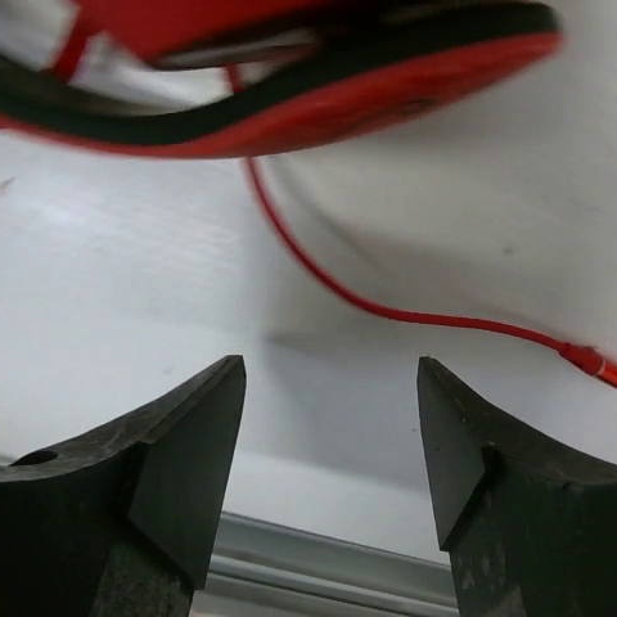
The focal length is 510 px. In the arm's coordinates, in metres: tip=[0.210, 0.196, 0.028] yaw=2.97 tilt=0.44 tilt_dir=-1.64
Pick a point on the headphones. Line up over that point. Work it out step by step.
Headphones: pixel (381, 67)
Where the gripper would land: (332, 341)
Error right in the picture ≈ 0.013 m
Error up in the picture ≈ 0.080 m
Picture right, in the arm's axes = (cos(yaw), sin(yaw)) = (cos(2.97), sin(2.97)) = (-0.985, 0.171)
Picture up, in the arm's axes = (-sin(yaw), cos(yaw)) = (-0.171, -0.985)
Move = error right × picture right + error up × picture up = 0.013 × (-0.985, 0.171) + 0.080 × (-0.171, -0.985) = (-0.026, -0.077) m
Target = tip + move = (0.210, 0.196) + (-0.026, -0.077) = (0.184, 0.119) m
Length of the move = √((-0.026)² + (-0.077)²) = 0.081 m
Lined up before the move (within 0.02 m)? 0.081 ≥ 0.02, so no
